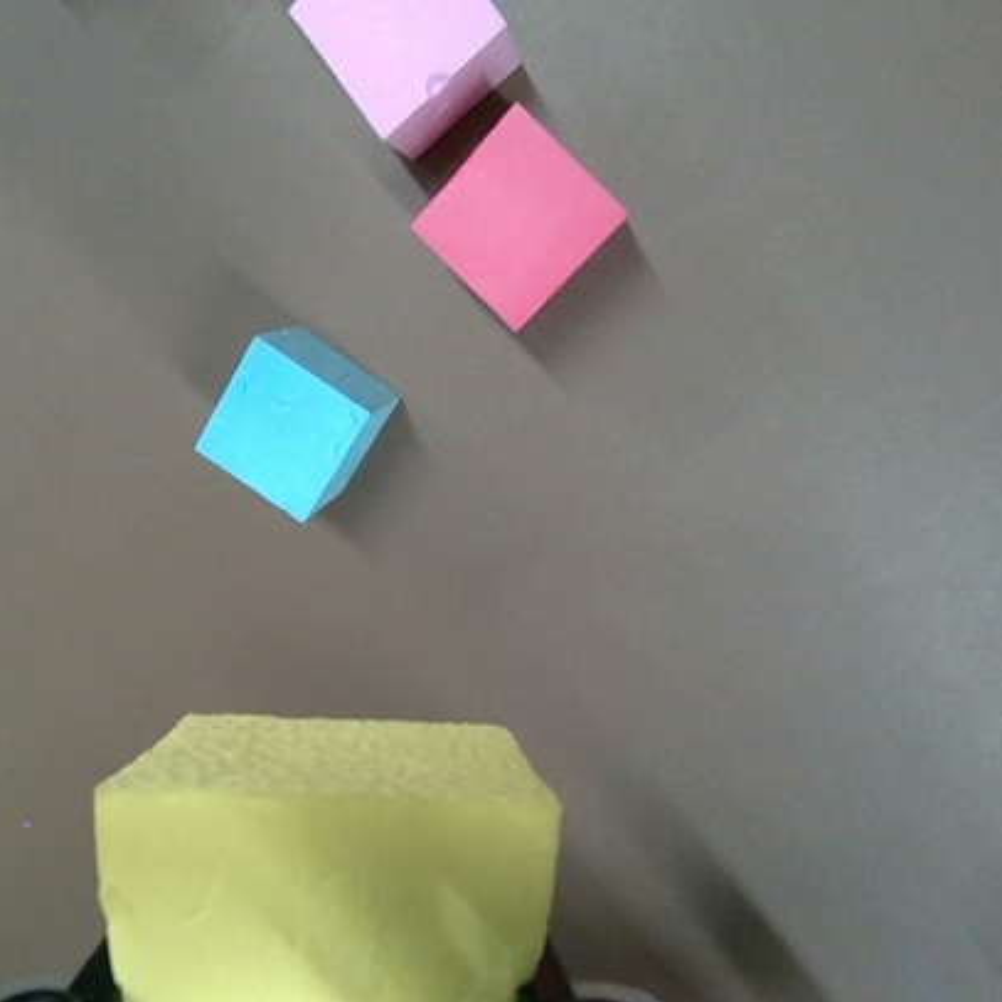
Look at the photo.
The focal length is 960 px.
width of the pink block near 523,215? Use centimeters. 5.8 centimeters or so.
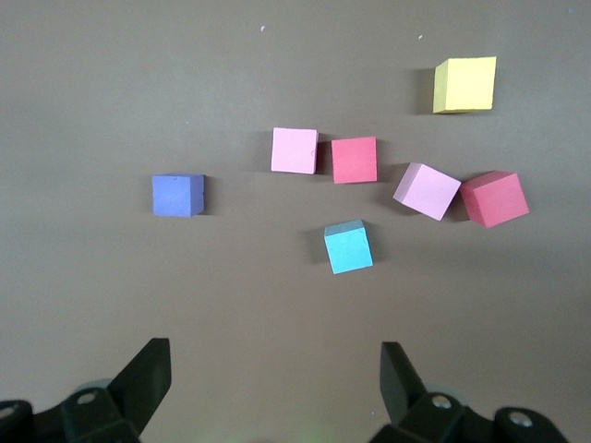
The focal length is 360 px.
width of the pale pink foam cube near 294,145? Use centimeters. 6.0 centimeters or so.
